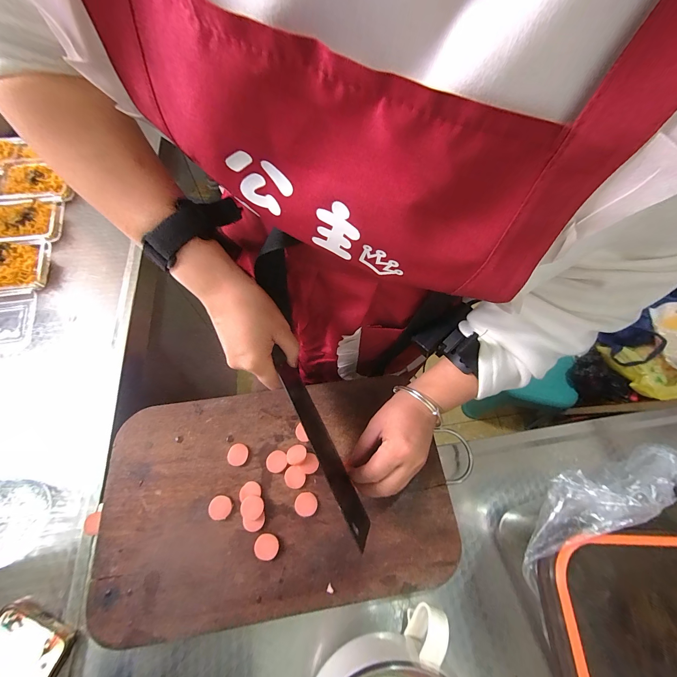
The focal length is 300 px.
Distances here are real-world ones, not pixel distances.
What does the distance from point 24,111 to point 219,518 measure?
35.9cm

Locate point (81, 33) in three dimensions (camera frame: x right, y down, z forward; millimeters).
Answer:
(-135, -160, 156)

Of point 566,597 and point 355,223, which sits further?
point 566,597

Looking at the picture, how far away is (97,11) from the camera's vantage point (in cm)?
14.8

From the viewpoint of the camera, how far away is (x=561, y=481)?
23.7 centimetres

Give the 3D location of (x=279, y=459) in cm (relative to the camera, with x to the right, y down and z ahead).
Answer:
(-6.5, 13.3, 32.8)

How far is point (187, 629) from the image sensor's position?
0.887ft

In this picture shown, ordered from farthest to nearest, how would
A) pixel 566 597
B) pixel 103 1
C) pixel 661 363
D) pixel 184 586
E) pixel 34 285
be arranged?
pixel 661 363 → pixel 34 285 → pixel 184 586 → pixel 566 597 → pixel 103 1

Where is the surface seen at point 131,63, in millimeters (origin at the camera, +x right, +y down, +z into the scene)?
(-115, -152, 165)

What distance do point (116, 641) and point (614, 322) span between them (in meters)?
0.505

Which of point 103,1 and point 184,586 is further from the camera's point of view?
point 184,586

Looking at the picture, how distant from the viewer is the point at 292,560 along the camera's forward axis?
0.294m

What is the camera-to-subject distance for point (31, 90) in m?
0.189

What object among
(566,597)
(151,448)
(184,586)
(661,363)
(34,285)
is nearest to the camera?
(566,597)

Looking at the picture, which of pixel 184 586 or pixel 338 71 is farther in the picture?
pixel 184 586

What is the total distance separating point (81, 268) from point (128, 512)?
0.382 metres

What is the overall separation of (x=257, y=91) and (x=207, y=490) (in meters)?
0.345

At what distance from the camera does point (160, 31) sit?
0.447ft

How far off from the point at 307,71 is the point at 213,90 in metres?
0.052

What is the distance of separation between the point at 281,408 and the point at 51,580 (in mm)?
280

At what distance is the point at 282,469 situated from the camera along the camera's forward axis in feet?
1.062

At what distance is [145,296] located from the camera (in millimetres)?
470

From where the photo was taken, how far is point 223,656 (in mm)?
343
